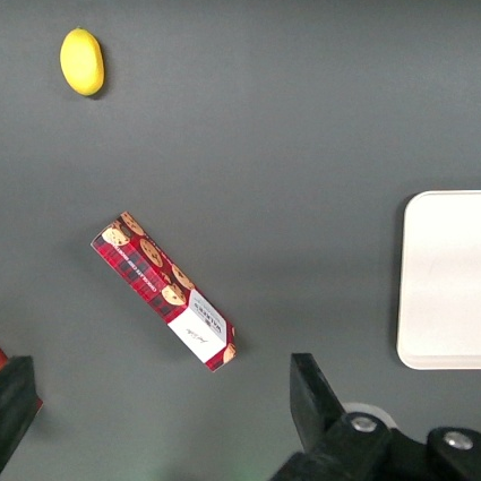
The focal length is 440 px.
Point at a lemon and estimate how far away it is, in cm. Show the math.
Location: (83, 60)
Edges: (77, 27), (87, 97)
Span in the image = √((87 − 77)² + (97 − 27)²) = 71 px
Physical span ≈ 8.5 cm
Distance from the camera = focal length × physical span ÷ span in the image = 440 × 8.5 ÷ 71 = 52.7 cm
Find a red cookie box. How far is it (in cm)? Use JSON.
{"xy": [164, 288], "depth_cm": 54.6}
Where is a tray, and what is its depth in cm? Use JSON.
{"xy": [475, 277], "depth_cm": 62.6}
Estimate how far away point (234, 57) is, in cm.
59.0
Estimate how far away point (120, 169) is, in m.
0.620
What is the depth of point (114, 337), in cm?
65.9
